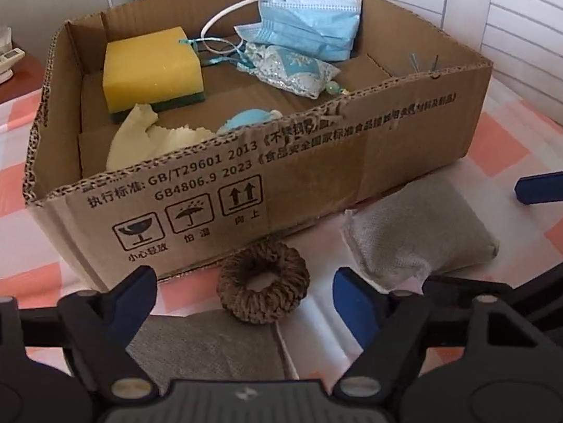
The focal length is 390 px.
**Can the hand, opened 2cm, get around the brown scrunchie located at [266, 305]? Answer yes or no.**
no

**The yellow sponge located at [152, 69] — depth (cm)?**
25.6cm

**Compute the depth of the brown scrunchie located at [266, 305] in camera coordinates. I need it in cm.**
15.8cm

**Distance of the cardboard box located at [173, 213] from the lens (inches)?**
6.4in

